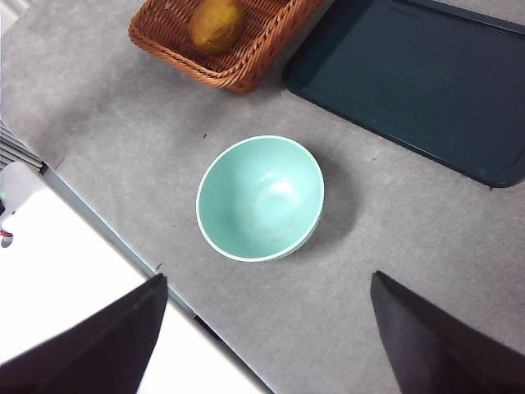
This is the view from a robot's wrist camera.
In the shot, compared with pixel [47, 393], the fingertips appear higher.
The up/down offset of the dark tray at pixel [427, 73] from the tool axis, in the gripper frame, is 2 inches up.
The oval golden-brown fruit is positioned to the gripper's left.
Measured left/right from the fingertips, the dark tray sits 6 inches to the right.
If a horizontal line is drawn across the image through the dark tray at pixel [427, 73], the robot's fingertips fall below it.
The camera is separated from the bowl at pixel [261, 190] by 15 inches.
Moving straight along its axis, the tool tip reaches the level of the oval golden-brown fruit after 14 inches.
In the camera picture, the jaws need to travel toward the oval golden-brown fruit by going up.
